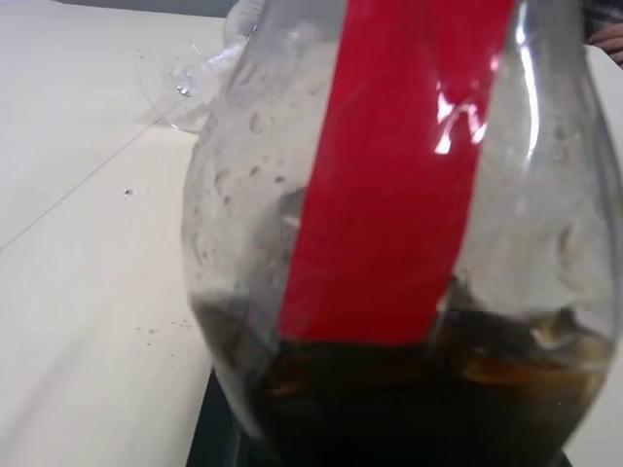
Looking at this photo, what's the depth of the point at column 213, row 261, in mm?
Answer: 117
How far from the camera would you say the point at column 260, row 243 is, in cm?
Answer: 10.8
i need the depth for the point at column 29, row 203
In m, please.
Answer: 0.212
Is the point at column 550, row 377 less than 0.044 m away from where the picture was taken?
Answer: no
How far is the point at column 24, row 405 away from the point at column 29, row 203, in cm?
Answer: 12.8
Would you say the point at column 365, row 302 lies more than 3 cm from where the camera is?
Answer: yes
